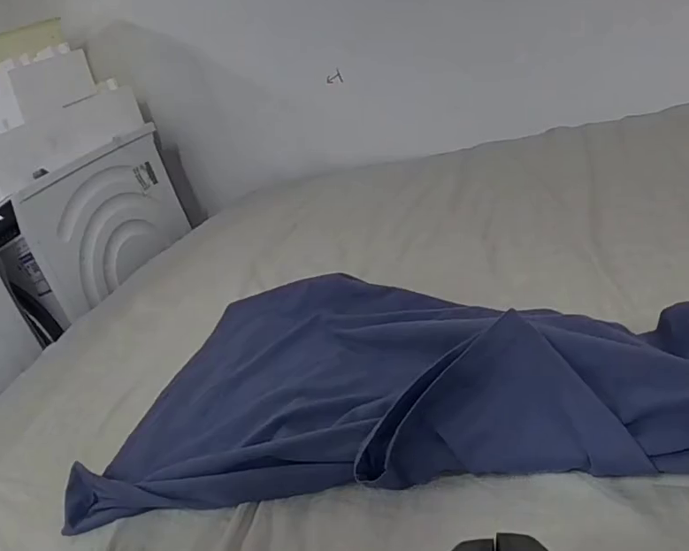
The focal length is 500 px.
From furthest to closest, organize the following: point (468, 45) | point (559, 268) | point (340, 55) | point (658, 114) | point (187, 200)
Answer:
point (187, 200) → point (340, 55) → point (468, 45) → point (658, 114) → point (559, 268)

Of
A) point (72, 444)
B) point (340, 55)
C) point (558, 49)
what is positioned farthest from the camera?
point (340, 55)

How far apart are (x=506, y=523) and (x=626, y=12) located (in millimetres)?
1202

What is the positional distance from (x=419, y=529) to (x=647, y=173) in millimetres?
629

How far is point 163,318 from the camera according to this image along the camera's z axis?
83.7 cm

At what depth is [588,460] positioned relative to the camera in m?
0.259

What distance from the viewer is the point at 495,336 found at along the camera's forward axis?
1.118ft

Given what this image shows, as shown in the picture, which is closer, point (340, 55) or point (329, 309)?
point (329, 309)

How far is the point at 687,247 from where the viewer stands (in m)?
0.437

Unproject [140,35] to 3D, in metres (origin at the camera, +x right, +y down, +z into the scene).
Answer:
(-0.726, -0.784, 1.528)

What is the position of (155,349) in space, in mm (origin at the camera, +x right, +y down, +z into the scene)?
(-289, 103, 734)

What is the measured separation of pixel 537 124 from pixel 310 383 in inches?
39.72

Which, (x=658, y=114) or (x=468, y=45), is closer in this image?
(x=658, y=114)

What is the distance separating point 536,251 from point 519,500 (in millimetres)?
344

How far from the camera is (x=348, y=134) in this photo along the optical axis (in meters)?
1.416

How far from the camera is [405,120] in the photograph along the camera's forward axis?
133.1cm

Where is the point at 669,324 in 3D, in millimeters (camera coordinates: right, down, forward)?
(230, 33, 306)

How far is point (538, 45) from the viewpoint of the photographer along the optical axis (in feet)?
3.628

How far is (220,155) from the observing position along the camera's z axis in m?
1.621

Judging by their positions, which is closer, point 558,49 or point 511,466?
point 511,466

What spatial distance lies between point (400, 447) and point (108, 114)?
150.1cm

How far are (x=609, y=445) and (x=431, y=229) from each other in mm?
516

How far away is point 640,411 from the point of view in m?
0.246
